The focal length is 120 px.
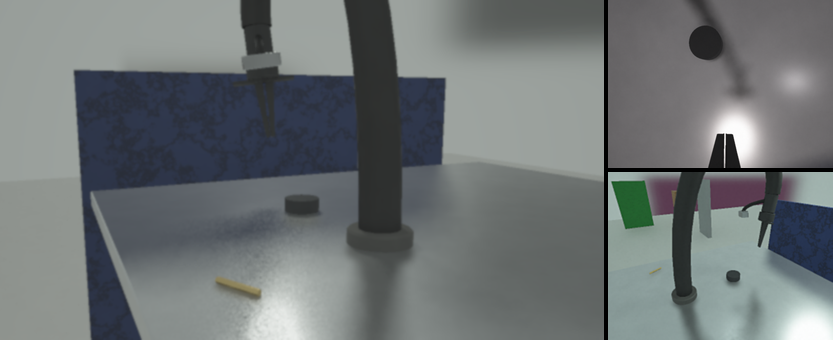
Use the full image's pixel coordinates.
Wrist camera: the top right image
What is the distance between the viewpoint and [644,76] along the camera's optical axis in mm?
271

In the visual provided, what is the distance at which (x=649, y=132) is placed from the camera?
0.286 meters

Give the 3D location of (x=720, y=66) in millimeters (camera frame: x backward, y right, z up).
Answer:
(-241, 0, 35)

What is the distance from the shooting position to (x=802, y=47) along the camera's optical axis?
0.213m

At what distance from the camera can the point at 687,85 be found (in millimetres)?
257

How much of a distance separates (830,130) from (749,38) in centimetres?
22.6

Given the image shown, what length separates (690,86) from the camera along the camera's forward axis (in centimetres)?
25.7

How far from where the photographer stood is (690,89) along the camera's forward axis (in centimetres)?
25.7

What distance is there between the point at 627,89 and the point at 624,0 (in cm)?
18.9

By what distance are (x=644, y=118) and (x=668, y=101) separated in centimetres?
7.1

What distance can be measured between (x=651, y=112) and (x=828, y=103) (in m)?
0.353

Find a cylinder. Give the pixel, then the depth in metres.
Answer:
(705, 42), 0.218 metres

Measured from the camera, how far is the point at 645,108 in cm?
28.0

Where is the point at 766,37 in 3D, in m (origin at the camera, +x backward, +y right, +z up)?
(-0.221, 0.084, 0.086)

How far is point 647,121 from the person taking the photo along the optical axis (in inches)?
11.16
